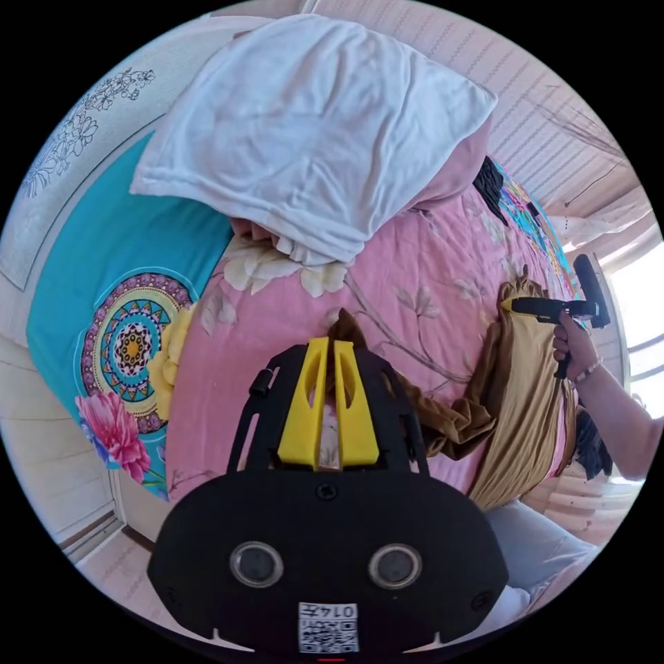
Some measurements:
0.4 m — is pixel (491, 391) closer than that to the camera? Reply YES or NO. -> YES
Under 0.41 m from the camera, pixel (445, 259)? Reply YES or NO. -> YES
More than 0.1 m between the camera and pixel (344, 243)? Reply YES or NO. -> YES
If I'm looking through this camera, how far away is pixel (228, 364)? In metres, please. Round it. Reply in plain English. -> In this image, the depth of pixel (228, 364) is roughly 0.17 m.
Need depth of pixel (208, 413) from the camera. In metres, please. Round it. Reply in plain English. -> Seen from the camera, pixel (208, 413) lies at a depth of 0.16 m.
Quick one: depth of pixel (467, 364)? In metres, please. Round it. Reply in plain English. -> Judging by eye, pixel (467, 364) is 0.24 m from the camera.
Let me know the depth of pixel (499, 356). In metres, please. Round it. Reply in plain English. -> Relative to the camera, pixel (499, 356) sits at a depth of 0.25 m.
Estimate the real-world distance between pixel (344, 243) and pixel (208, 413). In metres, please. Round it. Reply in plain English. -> The Euclidean distance from pixel (344, 243) to pixel (208, 413) measures 0.23 m.
